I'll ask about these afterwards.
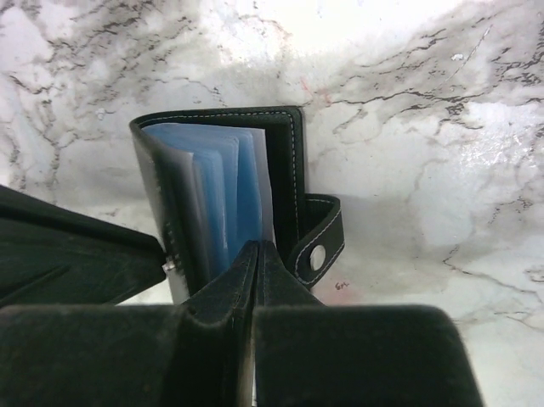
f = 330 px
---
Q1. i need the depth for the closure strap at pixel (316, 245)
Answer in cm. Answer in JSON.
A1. {"answer_cm": 12.5}

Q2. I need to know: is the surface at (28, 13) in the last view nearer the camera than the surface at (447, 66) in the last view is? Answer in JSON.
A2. {"answer": false}

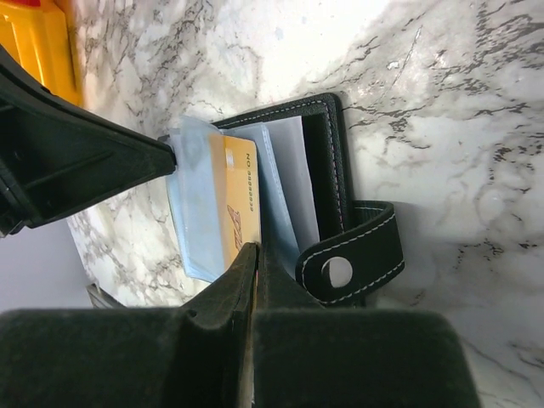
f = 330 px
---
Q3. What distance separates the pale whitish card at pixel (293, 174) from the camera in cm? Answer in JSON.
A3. {"answer_cm": 12.8}

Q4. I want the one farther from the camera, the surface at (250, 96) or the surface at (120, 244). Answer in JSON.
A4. {"answer": "surface at (120, 244)"}

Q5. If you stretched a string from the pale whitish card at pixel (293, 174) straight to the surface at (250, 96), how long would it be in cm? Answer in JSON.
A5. {"answer_cm": 5.0}

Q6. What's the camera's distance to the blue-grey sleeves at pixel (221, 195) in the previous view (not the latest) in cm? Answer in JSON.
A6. {"answer_cm": 12.6}

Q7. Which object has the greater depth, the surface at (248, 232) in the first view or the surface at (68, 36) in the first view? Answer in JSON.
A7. {"answer": "surface at (68, 36) in the first view"}

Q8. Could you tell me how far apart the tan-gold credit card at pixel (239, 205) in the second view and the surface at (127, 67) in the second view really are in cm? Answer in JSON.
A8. {"answer_cm": 16.4}

